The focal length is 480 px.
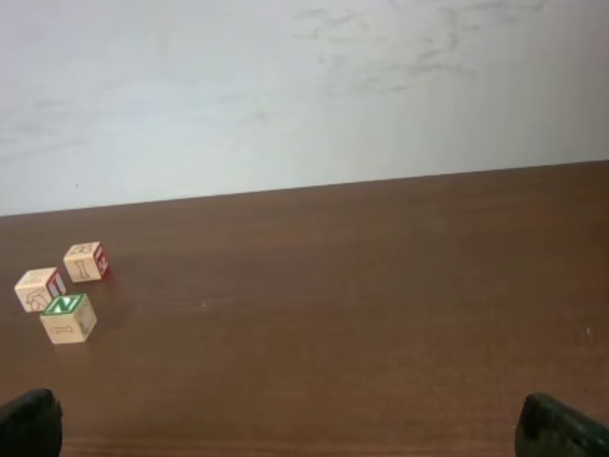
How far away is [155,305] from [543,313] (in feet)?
1.06

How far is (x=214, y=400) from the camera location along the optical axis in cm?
32.4

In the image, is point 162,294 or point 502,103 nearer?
point 162,294

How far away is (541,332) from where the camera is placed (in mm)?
350

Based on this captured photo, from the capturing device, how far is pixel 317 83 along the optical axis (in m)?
0.57

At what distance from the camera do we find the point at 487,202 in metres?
0.54

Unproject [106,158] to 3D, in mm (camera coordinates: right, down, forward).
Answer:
(-261, -92, 623)

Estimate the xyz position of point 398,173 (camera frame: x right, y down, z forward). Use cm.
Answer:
(12.0, -7.0, 62.2)

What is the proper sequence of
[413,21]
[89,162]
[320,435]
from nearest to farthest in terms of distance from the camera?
[320,435] → [413,21] → [89,162]

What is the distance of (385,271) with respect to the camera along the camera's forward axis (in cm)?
44.0

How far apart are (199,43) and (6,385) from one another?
0.41 metres

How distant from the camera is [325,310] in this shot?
15.77 inches

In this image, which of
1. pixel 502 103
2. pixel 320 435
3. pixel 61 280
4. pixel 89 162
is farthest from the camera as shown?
pixel 89 162

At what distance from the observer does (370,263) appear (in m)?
0.46

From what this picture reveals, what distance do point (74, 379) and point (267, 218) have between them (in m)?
0.28

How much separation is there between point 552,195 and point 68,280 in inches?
20.84

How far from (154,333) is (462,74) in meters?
0.44

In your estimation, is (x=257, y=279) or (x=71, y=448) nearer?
(x=71, y=448)

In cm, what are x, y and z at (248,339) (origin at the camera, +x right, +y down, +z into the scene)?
(-4.5, 8.9, 37.8)

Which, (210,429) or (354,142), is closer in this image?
(210,429)

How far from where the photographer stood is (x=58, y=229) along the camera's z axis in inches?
23.75

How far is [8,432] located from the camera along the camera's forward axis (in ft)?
0.25

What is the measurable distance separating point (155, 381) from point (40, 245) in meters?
0.32
